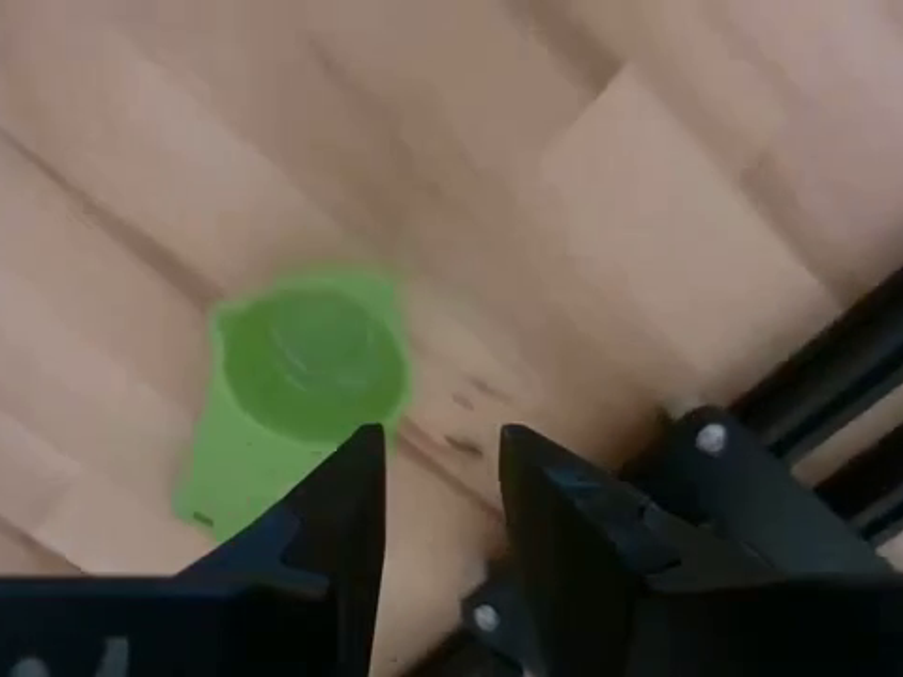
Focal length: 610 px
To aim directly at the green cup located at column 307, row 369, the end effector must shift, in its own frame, down.
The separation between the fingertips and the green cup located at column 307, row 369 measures 0.095 metres.
